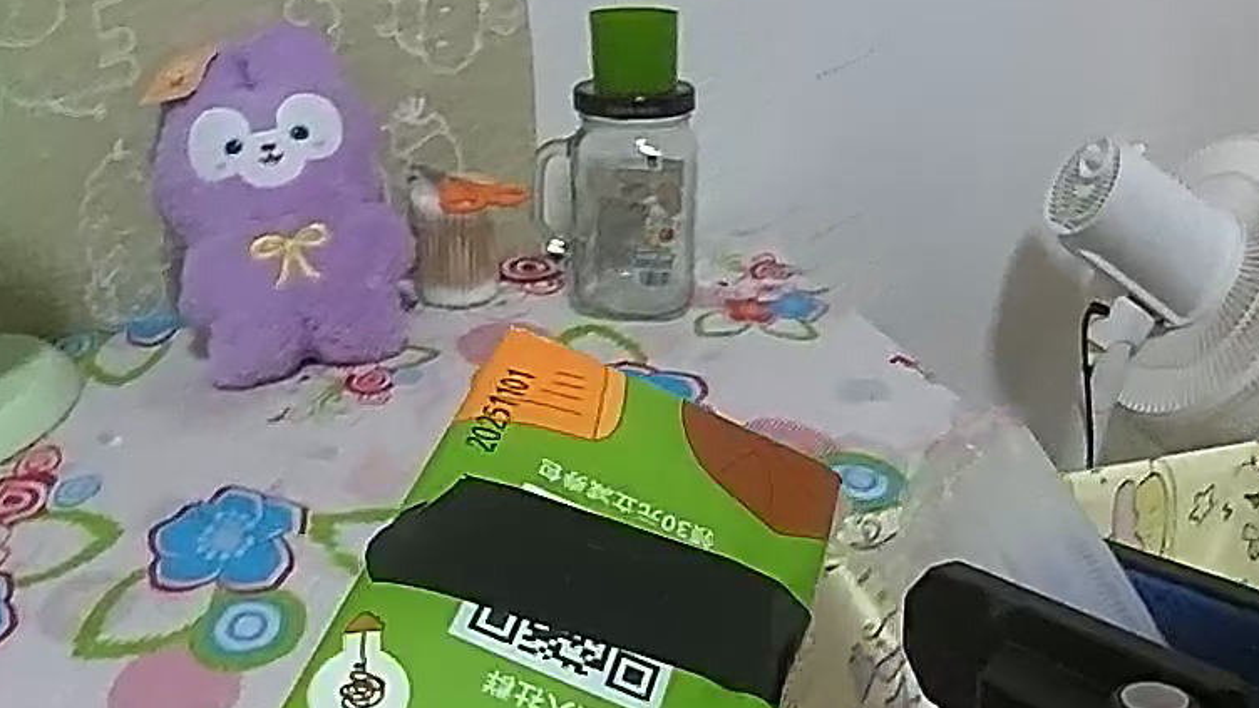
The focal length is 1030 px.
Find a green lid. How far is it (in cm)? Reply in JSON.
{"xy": [628, 39], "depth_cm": 54.1}
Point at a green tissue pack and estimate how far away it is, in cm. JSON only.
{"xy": [536, 703], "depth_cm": 10.4}
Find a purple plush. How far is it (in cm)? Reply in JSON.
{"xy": [265, 174], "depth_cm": 55.7}
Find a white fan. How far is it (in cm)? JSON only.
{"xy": [1233, 256], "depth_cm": 65.5}
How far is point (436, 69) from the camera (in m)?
0.654
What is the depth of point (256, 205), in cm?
55.5
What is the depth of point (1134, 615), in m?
0.110
